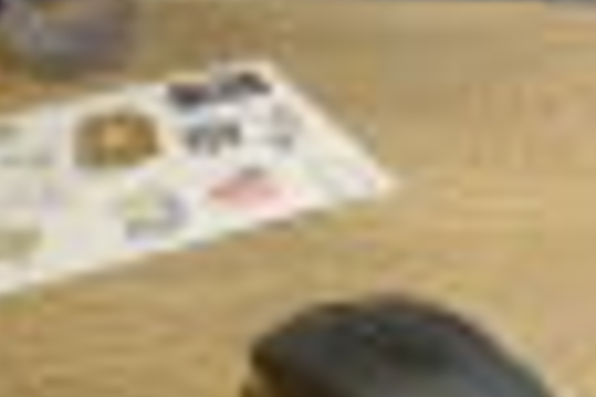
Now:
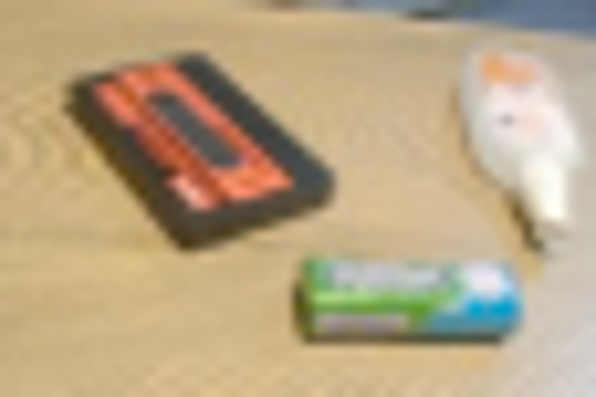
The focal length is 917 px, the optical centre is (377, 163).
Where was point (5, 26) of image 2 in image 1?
[592, 32]
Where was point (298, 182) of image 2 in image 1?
out of view
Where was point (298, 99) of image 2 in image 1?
out of view
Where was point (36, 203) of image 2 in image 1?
out of view
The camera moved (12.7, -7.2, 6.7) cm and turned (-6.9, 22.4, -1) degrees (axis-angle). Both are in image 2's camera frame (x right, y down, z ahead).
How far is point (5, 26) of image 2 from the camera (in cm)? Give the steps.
In image 1: (592, 32)
Lens distortion: too large to triangulate
Depth: about 48.7 cm
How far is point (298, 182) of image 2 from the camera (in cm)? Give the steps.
In image 1: out of view, so can't triangulate
Depth: about 40.3 cm
